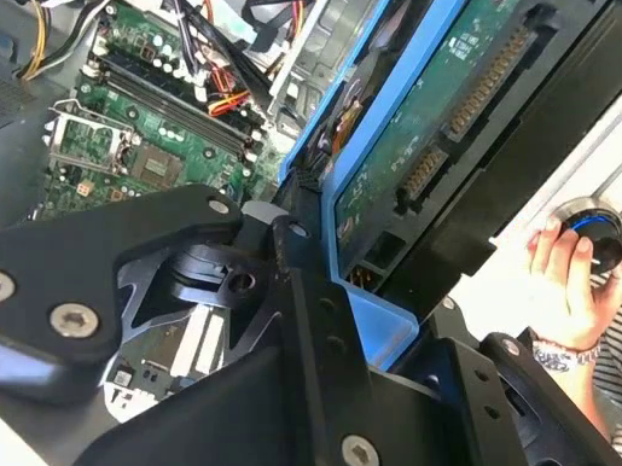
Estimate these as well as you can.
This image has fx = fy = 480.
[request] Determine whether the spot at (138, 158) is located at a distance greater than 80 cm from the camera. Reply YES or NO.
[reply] NO
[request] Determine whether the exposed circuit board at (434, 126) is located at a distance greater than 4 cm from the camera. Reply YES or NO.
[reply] YES
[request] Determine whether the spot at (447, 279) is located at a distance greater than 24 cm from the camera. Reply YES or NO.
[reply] NO
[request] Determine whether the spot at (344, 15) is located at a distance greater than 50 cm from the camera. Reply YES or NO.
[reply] NO
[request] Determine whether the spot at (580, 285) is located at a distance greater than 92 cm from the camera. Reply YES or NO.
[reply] NO
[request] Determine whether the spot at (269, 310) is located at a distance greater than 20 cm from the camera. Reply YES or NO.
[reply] NO
